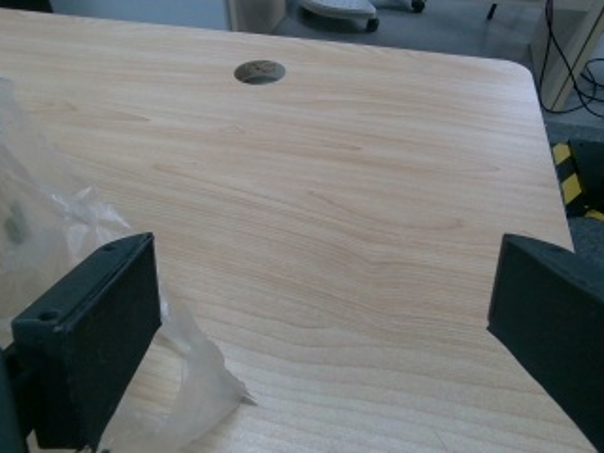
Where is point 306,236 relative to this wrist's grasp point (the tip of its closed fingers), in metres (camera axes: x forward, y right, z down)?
(0.134, -0.002, -0.002)

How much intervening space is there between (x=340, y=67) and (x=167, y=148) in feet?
0.618

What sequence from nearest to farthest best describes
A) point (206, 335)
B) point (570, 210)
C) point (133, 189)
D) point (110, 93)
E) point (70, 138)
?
point (206, 335) < point (133, 189) < point (70, 138) < point (110, 93) < point (570, 210)

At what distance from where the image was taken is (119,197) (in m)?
0.270

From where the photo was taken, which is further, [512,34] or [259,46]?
[512,34]

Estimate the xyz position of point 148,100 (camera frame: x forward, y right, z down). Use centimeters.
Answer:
(35.3, -13.5, -11.0)

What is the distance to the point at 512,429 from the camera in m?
0.175

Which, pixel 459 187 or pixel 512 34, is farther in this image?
pixel 512 34

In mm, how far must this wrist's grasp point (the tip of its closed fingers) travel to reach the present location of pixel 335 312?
106

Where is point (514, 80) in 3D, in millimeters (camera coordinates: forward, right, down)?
(373, 190, -131)

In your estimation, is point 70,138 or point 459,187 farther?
point 70,138

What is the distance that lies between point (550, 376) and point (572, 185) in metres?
1.275

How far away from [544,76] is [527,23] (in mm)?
671

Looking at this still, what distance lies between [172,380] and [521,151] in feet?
0.912

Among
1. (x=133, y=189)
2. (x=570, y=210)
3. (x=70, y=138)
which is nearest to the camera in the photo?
(x=133, y=189)

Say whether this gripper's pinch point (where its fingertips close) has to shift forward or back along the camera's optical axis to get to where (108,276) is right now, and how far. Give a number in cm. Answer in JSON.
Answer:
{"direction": "back", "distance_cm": 3.9}

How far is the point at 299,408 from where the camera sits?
0.179 metres

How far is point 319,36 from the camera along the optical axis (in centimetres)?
178.5

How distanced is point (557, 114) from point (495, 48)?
0.527 m

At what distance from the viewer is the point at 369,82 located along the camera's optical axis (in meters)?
0.373

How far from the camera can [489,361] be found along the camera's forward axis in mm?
195

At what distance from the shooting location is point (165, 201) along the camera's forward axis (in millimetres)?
267

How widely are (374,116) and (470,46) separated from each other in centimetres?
166.1

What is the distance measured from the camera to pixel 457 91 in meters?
0.360

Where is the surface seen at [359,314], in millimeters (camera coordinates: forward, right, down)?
(211, 29, 45)

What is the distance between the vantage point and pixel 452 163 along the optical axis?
294 mm

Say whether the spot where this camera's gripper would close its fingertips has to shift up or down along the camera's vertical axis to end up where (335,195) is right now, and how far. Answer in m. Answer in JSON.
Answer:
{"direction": "up", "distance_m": 0.029}
